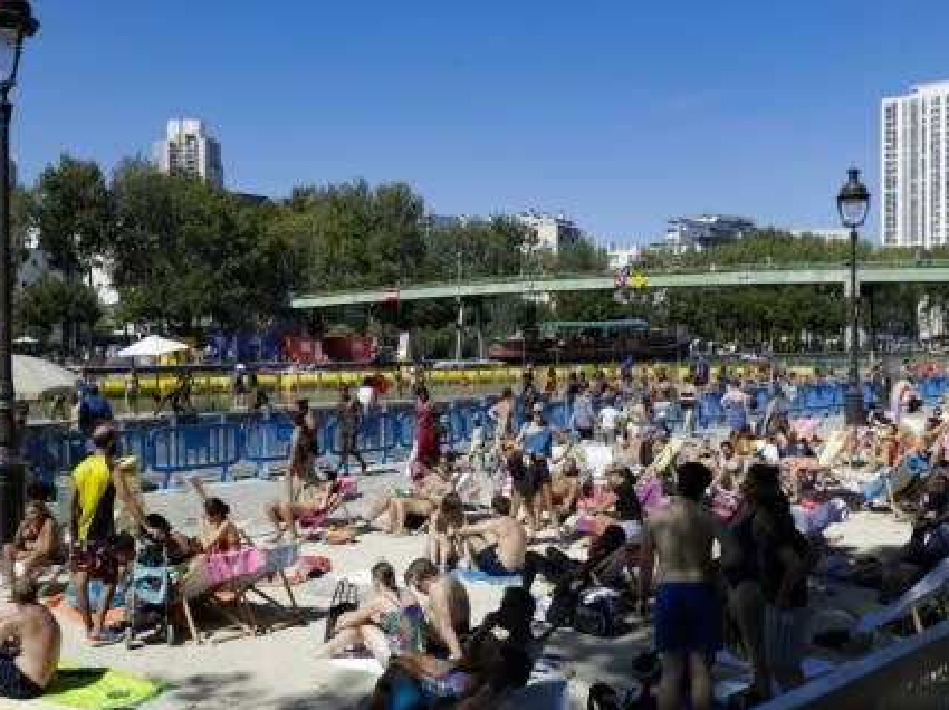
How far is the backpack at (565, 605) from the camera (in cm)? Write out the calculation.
Edges: (571, 578), (558, 627)
True size ≈ 39.0 cm
Size in the image = √((571 − 558)² + (627 − 578)²) = 51 px
Focal length ≈ 1170 px
Distance from the camera = focal length × true size / size in the image = 1170 × 39.0 / 51 = 894.7 cm
